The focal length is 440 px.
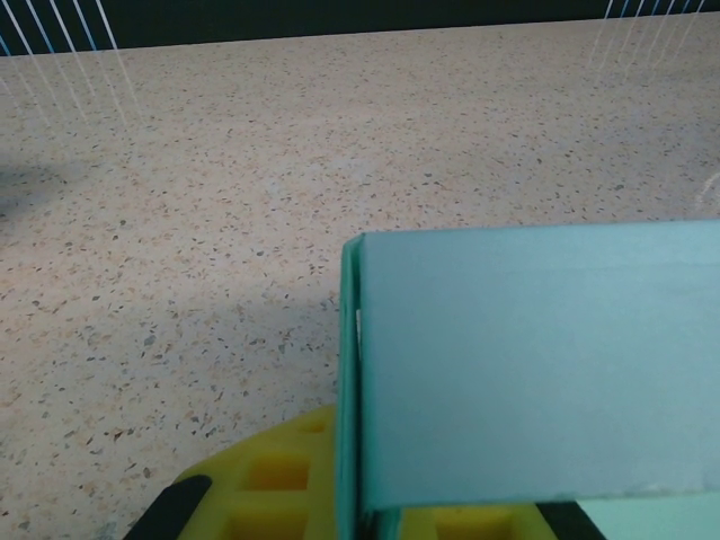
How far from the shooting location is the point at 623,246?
6.2cm

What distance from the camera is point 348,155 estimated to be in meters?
0.275

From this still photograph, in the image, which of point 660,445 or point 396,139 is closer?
point 660,445

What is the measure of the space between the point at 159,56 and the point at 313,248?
0.983 feet

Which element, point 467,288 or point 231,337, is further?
point 231,337

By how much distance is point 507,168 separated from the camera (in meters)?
0.263

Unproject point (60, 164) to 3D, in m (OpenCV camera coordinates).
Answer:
(-0.186, -0.066, 0.270)

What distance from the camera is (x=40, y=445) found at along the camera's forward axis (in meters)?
0.147

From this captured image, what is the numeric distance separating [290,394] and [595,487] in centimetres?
12.8

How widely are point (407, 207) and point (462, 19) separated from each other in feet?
1.052

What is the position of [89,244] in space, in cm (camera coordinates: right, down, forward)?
(-13.6, -1.3, 21.8)

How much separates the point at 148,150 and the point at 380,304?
27.4 cm

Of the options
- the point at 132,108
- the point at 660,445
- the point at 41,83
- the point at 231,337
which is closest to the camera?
the point at 660,445

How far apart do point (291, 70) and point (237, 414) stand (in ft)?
1.007

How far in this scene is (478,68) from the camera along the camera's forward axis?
1.211 ft

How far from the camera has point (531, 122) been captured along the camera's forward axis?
304 mm

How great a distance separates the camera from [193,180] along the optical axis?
0.256m

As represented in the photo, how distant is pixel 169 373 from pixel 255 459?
4.48 inches

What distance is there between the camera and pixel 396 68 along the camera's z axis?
0.370 metres

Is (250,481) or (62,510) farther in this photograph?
(62,510)

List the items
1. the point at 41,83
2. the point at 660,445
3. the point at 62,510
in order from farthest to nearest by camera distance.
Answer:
the point at 41,83, the point at 62,510, the point at 660,445

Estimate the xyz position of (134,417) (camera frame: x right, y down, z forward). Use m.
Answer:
(-0.080, 0.052, 0.154)

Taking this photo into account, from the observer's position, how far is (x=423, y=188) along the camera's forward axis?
0.249 m
